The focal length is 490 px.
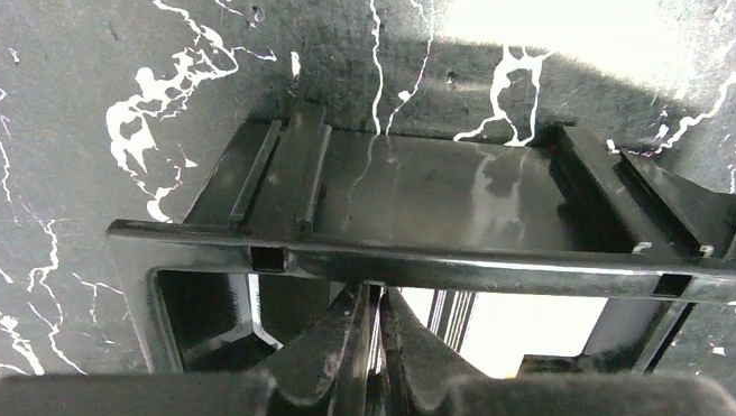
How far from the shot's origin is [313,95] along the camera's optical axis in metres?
0.166

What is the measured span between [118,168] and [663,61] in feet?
0.637

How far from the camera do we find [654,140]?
0.169 metres

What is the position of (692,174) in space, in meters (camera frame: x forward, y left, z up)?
(0.177, -0.121, 0.013)

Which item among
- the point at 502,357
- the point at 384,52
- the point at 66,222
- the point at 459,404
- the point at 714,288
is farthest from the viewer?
the point at 66,222

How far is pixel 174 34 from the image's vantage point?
0.156 metres

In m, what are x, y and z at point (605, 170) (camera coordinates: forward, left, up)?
(0.137, -0.068, 0.011)

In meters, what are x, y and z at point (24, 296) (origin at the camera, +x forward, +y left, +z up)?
(0.227, 0.160, -0.041)

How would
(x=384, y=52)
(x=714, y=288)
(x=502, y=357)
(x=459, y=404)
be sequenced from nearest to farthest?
(x=459, y=404) < (x=714, y=288) < (x=384, y=52) < (x=502, y=357)

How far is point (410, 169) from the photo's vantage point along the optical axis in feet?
0.479

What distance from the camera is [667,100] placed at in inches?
6.34

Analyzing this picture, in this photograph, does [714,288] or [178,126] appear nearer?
[714,288]

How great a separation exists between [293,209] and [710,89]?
144 millimetres

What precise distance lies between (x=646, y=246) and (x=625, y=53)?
75mm

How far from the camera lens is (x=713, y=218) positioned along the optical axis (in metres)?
0.117

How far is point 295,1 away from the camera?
14.9 cm

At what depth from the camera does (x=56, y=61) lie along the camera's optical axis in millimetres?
163

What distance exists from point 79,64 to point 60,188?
55 millimetres

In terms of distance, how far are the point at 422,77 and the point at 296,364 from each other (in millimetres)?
110

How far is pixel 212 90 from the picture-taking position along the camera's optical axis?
0.546 feet

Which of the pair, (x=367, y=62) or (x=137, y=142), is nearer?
(x=367, y=62)

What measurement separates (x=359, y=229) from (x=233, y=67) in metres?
0.080

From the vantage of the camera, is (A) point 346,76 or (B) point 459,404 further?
(A) point 346,76
